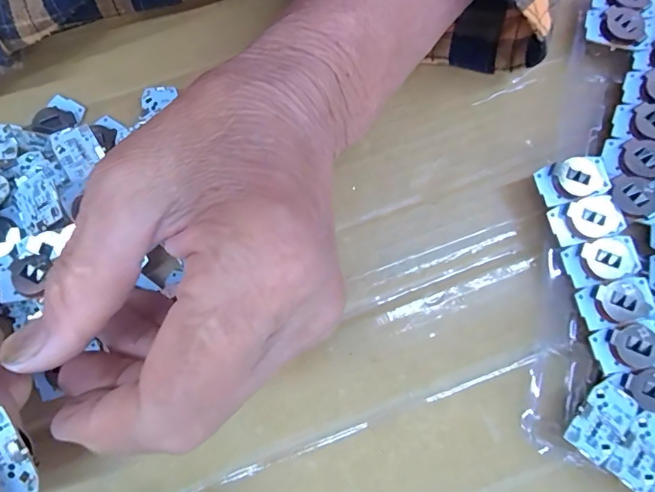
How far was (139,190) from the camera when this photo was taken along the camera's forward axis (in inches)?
4.44

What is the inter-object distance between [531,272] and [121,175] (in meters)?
0.175

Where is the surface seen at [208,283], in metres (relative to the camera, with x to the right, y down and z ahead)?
(-0.027, 0.008, 0.097)

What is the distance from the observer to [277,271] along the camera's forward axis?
94mm

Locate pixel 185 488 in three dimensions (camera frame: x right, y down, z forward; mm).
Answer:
(-60, 103, 181)

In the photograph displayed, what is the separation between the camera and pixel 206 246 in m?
0.098

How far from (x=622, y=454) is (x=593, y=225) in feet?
0.301

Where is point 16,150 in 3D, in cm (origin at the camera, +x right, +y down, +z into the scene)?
(-14.7, -4.5, 19.3)

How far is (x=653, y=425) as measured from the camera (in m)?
0.186

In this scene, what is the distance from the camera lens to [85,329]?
116 millimetres

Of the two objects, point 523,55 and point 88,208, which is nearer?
point 88,208

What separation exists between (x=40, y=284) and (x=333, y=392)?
131 millimetres

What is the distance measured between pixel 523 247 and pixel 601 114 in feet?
0.245

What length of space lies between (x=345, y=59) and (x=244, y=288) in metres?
0.093

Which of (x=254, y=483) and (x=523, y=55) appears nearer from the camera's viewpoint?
(x=254, y=483)

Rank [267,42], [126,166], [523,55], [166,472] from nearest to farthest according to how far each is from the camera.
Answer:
[126,166] → [267,42] → [166,472] → [523,55]

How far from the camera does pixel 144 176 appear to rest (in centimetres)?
11.3

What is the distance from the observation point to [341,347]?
19.5 cm

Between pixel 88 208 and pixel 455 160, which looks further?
pixel 455 160

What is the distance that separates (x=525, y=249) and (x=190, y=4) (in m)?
0.201

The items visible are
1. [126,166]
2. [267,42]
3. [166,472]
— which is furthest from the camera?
[166,472]

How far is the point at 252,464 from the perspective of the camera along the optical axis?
0.185 meters

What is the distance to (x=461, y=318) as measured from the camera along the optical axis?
0.664 ft
